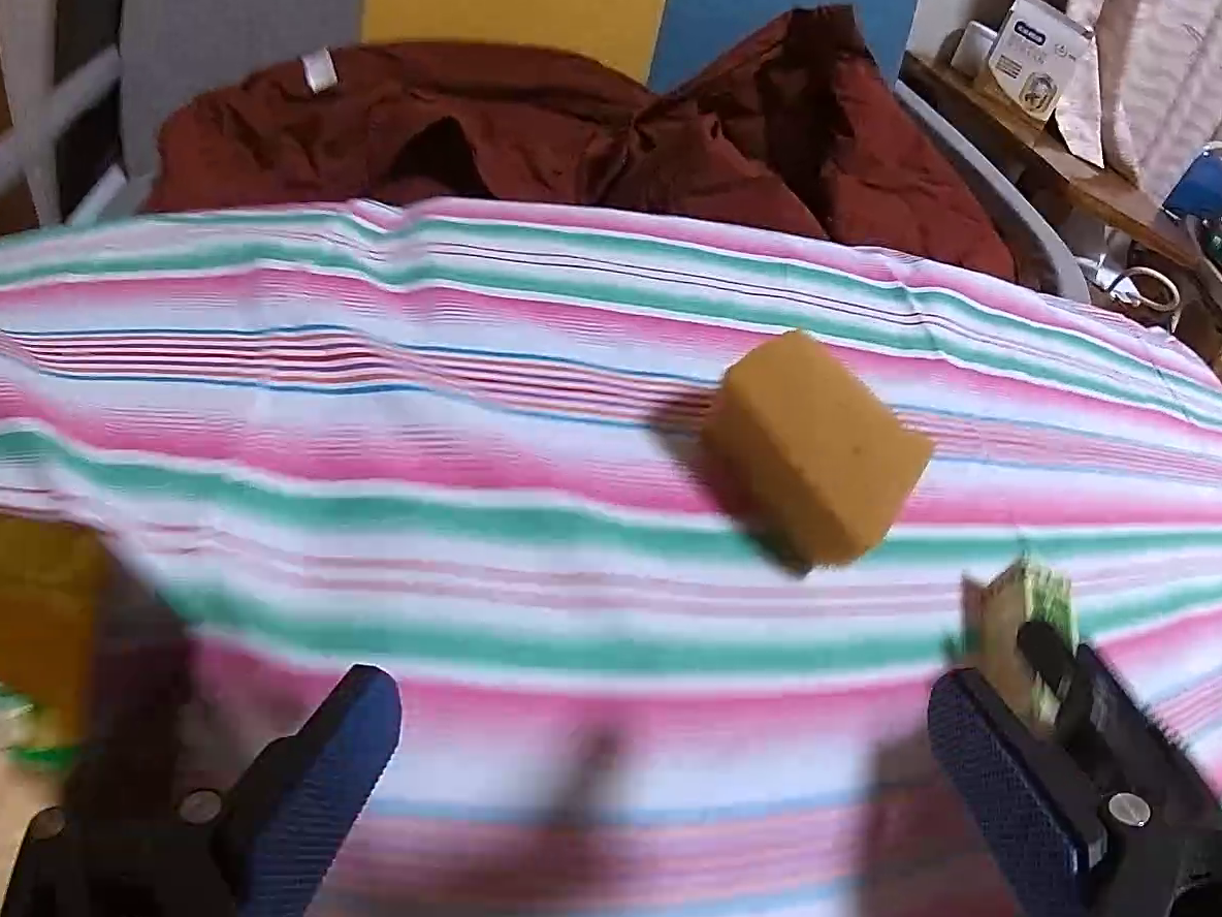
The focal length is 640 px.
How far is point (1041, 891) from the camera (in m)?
0.063
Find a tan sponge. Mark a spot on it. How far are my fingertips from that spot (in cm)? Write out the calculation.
Where the fingertips would meet: at (660, 651), depth ≈ 13.1 cm
Tan sponge: at (817, 466), depth ≈ 21.2 cm
Forward = object depth - fingertip depth = 21.2 - 13.1 = 8.1 cm
Right of the fingertips ≈ 5.3 cm
Down from the fingertips ≈ -4.1 cm
Distance = √(forward² + right² + down²) = √(8.1² + 5.3² + (-4.1)²) = 10.5 cm
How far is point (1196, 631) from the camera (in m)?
0.280
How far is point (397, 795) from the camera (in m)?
0.154
